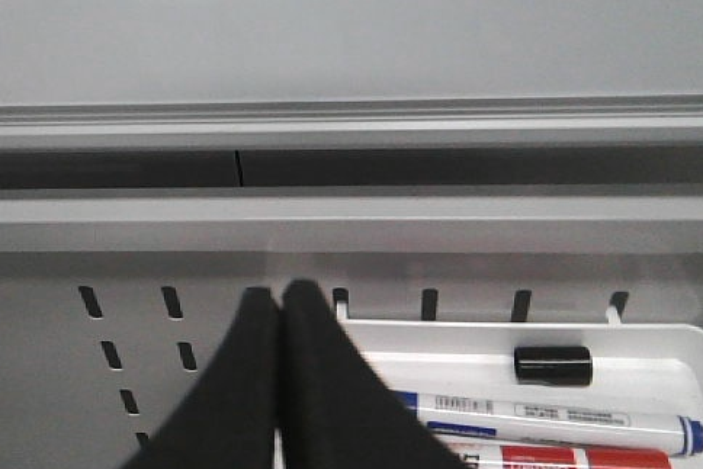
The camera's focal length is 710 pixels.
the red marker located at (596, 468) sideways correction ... right by 120 mm
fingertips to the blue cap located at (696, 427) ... 251 mm
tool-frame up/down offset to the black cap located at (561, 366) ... down by 127 mm
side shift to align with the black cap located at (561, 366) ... right by 121 mm
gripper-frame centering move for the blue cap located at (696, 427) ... right by 166 mm and down by 136 mm
